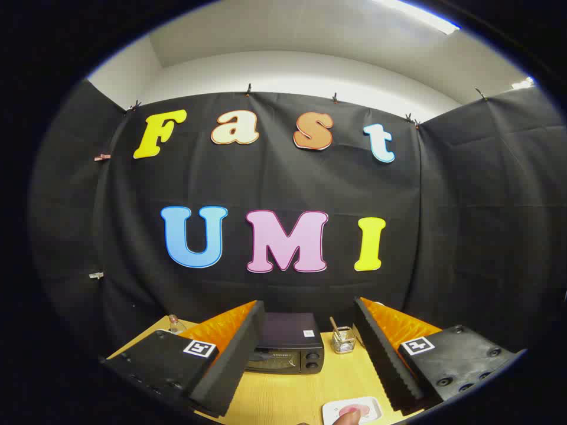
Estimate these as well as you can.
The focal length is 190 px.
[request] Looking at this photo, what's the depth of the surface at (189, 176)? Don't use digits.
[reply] Eighty-three centimetres
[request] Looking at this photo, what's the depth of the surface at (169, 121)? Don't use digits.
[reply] Eighty-four centimetres
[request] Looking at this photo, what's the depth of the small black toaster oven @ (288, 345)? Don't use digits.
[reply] Forty centimetres
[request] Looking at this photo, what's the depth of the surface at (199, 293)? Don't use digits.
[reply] Seventy-nine centimetres
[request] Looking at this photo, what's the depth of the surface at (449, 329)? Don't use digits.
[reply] Five centimetres
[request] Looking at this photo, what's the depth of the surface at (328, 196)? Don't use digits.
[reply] Eighty-eight centimetres
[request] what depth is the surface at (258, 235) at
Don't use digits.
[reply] Eighty-four centimetres
